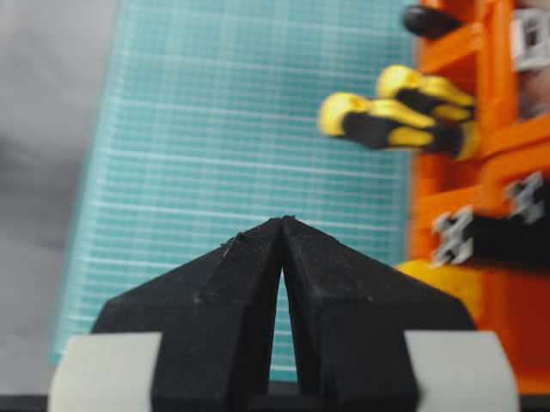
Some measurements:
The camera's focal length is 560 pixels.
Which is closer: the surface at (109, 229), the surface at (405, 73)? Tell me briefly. Pretty sure it's the surface at (405, 73).
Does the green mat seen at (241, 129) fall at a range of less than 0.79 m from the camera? yes
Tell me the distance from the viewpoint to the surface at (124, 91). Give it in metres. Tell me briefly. It's about 0.492 m away.
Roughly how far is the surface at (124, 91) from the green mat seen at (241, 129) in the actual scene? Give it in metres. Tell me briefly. Roughly 0.108 m.
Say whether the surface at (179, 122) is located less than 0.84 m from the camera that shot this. yes
